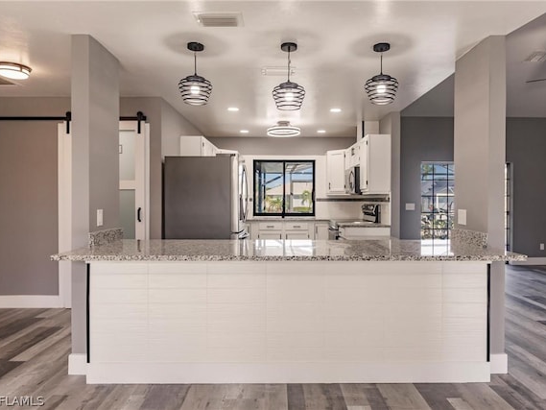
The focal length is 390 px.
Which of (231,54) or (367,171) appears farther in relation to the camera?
(367,171)

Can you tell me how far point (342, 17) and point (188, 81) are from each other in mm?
1078

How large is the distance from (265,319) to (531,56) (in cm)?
392

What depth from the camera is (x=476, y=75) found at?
2782mm

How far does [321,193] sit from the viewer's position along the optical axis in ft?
23.1

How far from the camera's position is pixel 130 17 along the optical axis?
244cm

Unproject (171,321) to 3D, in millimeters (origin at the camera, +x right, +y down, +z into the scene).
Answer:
(-663, 759, 2546)

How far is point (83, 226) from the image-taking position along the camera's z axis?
2.71 m

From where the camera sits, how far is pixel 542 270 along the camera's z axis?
6171 mm

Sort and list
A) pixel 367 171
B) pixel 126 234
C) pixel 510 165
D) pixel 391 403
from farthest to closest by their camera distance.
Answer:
pixel 510 165, pixel 367 171, pixel 126 234, pixel 391 403

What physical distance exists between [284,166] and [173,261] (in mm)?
4837

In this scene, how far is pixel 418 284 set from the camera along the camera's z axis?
2511 mm

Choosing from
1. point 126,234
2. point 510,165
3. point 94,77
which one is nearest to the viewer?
point 94,77

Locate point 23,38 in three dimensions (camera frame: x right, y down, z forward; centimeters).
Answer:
(-176, -117, 277)

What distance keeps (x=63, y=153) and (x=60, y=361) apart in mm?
2398

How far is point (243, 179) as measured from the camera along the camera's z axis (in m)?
5.07

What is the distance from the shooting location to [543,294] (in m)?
4.73

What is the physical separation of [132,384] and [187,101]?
1924 mm

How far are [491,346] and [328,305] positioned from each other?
1214 millimetres

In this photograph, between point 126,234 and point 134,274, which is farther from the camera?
point 126,234

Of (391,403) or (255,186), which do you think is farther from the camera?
(255,186)

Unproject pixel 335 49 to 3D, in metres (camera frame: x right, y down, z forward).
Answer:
(0.47, -1.18, 2.92)

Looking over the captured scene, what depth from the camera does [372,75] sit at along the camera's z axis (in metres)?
3.51
